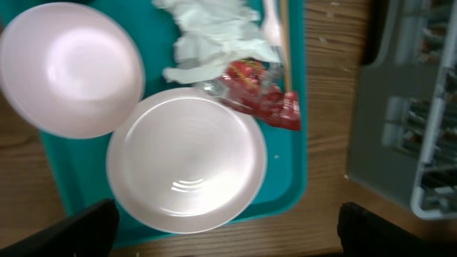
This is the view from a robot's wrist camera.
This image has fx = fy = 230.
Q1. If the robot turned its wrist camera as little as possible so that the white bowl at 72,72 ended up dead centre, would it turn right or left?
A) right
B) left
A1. B

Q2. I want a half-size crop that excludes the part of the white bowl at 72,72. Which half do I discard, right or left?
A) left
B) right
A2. A

